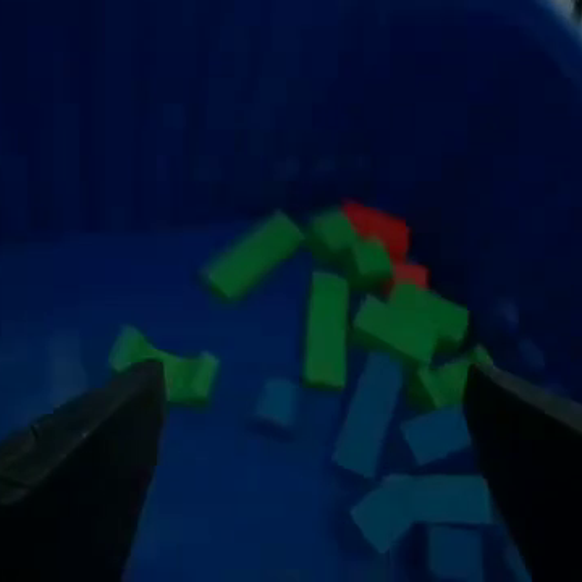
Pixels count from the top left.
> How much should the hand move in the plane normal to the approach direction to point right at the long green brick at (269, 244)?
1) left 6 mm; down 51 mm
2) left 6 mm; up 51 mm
1
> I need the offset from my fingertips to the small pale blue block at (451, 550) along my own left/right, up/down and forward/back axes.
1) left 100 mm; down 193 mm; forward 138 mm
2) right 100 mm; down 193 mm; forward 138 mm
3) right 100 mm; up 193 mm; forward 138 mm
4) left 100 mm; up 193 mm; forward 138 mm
2
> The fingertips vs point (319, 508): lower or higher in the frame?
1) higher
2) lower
1
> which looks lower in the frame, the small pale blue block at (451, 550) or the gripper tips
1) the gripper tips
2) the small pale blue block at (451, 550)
2
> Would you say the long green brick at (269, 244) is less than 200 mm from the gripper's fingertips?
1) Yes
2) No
2
